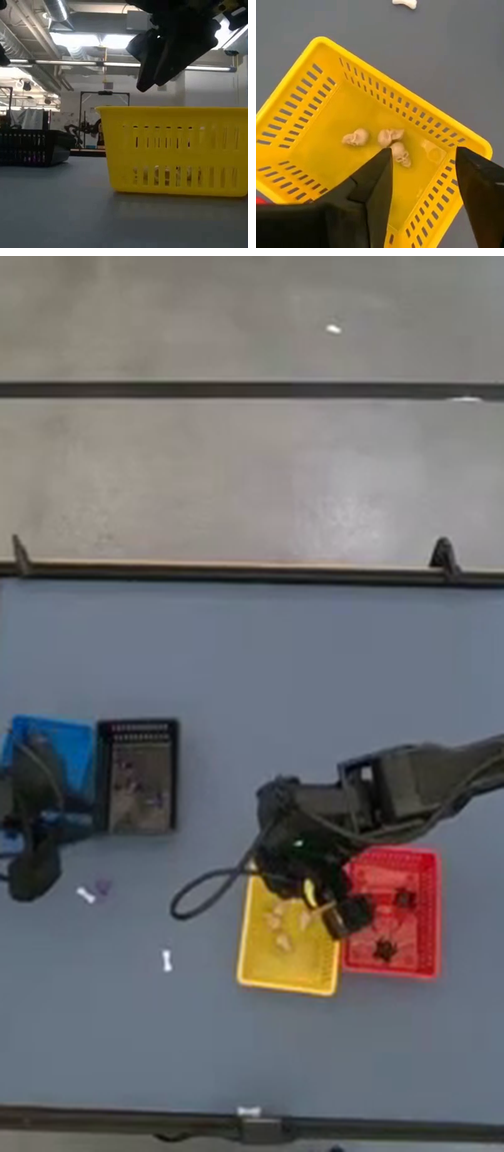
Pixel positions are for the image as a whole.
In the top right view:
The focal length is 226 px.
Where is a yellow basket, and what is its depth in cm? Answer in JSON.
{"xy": [279, 131], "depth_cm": 17.8}
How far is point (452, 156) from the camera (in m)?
0.199
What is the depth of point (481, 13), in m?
0.231
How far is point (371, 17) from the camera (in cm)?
23.0
